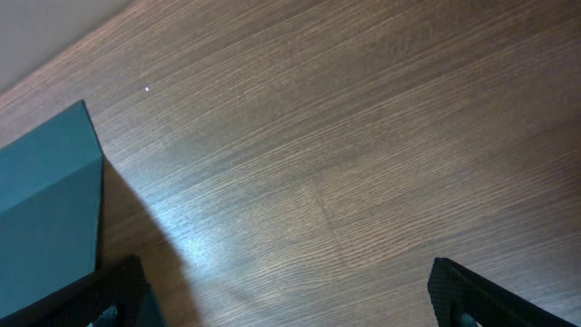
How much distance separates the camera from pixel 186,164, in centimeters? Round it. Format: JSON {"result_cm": 33}
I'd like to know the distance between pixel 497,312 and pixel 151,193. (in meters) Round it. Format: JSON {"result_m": 0.35}
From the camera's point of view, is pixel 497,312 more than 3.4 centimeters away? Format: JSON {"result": true}
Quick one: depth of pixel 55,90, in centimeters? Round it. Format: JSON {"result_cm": 38}
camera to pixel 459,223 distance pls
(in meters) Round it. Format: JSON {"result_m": 0.27}
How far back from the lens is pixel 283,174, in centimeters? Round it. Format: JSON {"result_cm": 31}
